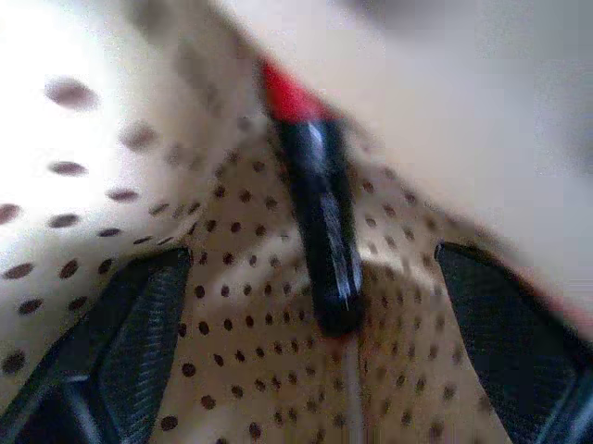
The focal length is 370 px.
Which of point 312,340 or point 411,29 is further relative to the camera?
point 312,340

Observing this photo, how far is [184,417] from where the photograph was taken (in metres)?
0.095

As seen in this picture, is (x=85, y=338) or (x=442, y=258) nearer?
(x=85, y=338)

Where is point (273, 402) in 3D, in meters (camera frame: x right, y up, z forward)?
(-0.006, -0.063, 0.125)

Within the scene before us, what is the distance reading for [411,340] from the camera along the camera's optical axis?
121 millimetres

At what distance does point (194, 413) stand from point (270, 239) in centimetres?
6.1

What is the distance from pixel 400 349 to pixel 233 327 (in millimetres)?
57

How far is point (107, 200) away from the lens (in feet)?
0.236

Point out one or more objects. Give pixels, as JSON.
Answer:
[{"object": "marker", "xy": [319, 237]}]

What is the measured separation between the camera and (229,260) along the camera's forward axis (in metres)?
0.126

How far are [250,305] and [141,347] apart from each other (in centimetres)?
6.5

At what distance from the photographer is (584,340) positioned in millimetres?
64

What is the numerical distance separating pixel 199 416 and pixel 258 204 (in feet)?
0.222

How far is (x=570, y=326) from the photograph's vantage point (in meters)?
0.068

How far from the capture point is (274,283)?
0.448ft

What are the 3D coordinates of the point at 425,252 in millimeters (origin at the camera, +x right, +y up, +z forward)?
(45, -10, 121)

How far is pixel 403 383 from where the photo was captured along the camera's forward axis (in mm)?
118
